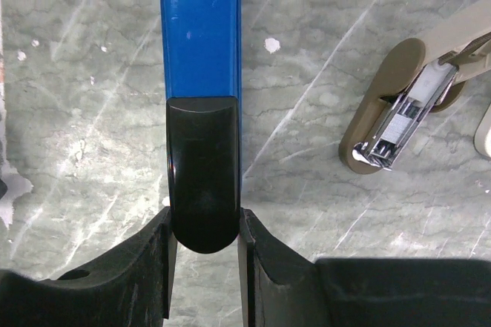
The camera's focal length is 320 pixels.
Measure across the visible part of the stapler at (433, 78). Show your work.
True size ≈ 3.5 cm
Opposite edges: (402, 41), (453, 102)
Size in the image = √((453 − 402)² + (102 − 41)²) = 80 px
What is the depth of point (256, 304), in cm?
8.6
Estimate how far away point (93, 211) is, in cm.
17.5
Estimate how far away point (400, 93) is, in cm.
14.3
